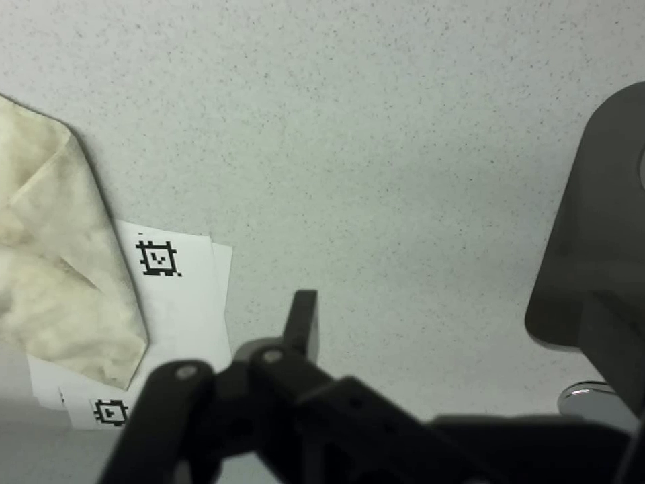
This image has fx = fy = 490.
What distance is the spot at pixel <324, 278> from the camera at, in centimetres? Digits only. 47.9
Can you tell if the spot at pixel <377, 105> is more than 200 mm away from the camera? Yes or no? yes
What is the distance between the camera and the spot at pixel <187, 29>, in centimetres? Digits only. 37.3
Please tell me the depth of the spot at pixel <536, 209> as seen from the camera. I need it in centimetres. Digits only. 41.2
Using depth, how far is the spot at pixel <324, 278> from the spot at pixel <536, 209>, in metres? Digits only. 0.203
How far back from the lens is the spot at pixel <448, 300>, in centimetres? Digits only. 47.5
